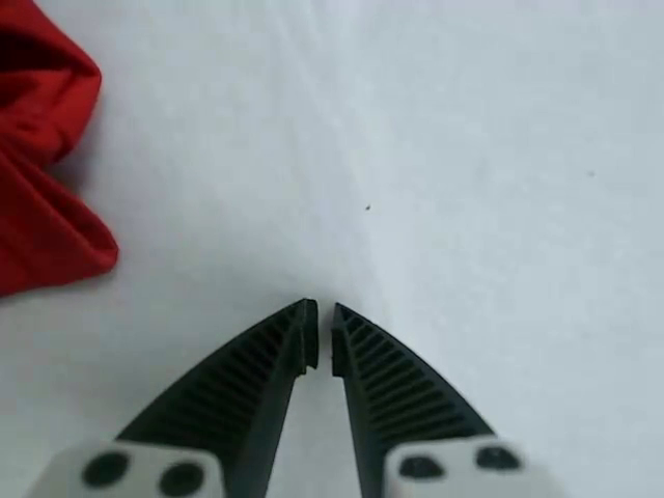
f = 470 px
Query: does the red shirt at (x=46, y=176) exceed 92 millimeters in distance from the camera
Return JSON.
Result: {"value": true}
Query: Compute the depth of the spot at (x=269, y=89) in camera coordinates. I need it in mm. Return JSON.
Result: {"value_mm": 132}
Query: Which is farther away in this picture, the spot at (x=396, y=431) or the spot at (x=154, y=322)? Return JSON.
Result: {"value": "spot at (x=154, y=322)"}
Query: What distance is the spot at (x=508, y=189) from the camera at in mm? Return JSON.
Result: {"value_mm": 141}
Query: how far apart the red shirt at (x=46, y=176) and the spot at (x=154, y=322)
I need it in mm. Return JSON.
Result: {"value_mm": 51}
